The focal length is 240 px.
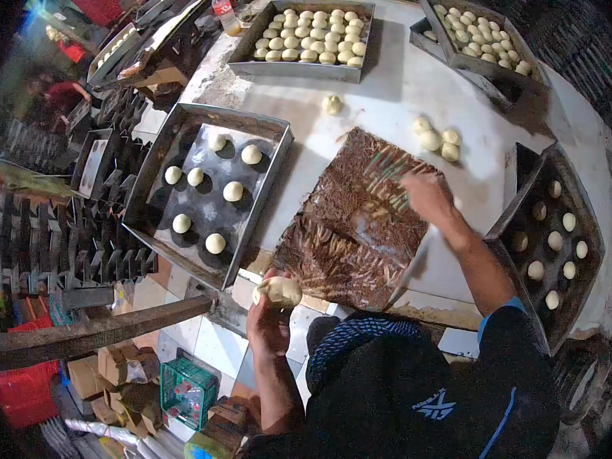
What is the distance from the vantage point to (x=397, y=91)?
0.55 m

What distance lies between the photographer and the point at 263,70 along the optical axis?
585 millimetres

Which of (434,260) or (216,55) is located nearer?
(434,260)

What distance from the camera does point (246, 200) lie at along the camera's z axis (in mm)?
562

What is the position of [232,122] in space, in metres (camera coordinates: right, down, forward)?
(-0.208, -0.300, 0.587)

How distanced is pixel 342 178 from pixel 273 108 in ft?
0.94

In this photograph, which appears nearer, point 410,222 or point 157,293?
point 410,222

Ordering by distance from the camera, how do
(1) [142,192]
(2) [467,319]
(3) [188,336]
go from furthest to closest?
(3) [188,336]
(1) [142,192]
(2) [467,319]

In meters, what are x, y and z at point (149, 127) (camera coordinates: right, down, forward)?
(-1.698, -1.086, 1.942)

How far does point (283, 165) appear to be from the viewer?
54.7 centimetres

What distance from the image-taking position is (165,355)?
1593mm

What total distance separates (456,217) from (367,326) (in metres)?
0.32

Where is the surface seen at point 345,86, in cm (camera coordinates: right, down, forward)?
(10.7, -39.4, 55.7)

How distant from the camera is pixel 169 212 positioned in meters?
0.59

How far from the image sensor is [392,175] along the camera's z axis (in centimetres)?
51.8

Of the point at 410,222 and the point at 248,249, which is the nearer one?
the point at 410,222

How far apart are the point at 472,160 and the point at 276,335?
63.6 cm

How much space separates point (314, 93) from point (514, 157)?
1.913 feet

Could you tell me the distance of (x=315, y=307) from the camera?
1504mm

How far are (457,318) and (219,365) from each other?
1.74 m

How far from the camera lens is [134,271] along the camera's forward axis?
1.41 meters

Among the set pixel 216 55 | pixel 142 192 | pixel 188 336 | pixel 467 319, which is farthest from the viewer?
pixel 188 336

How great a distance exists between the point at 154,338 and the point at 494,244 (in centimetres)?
232.6
